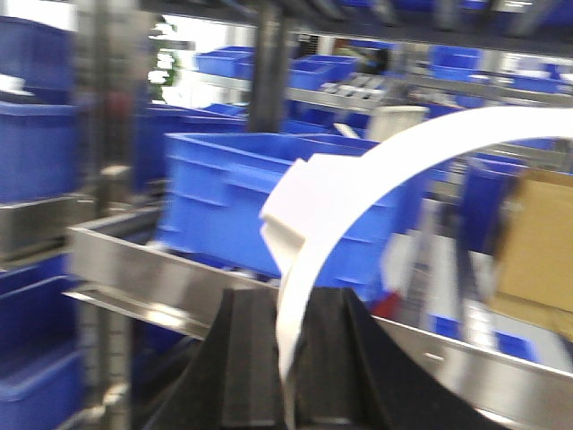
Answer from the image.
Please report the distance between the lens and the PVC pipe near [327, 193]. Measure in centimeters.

approx. 11.3 centimeters

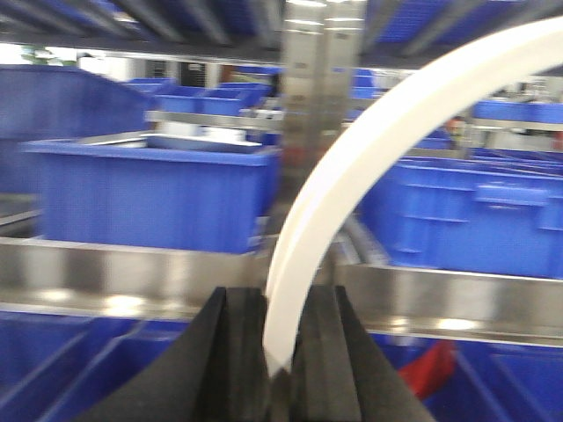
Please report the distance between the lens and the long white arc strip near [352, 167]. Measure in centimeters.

approx. 8.7 centimeters

